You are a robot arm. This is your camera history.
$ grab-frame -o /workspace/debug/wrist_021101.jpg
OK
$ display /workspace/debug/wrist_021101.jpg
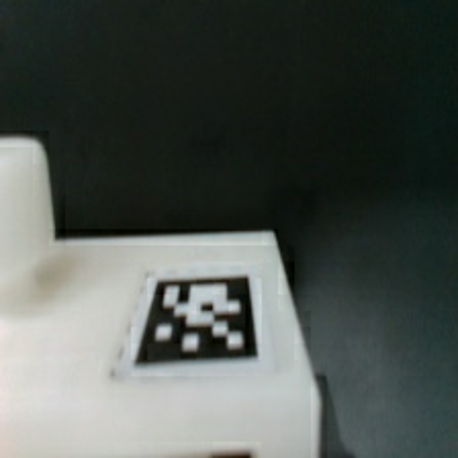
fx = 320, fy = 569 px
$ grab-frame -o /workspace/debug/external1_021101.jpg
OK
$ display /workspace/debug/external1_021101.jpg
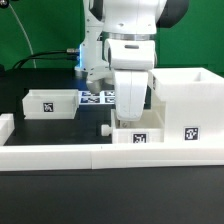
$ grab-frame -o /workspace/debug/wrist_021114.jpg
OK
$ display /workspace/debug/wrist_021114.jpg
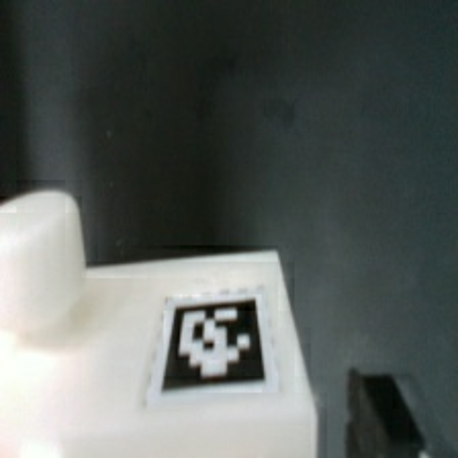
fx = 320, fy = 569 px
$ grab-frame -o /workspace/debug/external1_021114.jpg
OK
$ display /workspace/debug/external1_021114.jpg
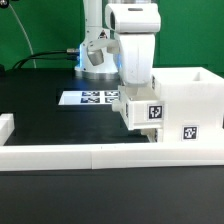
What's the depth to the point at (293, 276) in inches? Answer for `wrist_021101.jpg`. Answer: 3.7
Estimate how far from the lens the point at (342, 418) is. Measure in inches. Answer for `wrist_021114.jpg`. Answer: 6.6
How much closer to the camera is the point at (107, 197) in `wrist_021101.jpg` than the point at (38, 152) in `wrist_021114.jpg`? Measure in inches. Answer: 2.0
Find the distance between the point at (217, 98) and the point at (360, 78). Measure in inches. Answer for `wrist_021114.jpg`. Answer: 2.4
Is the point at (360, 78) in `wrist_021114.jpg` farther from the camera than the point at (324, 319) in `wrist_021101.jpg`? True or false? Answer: true
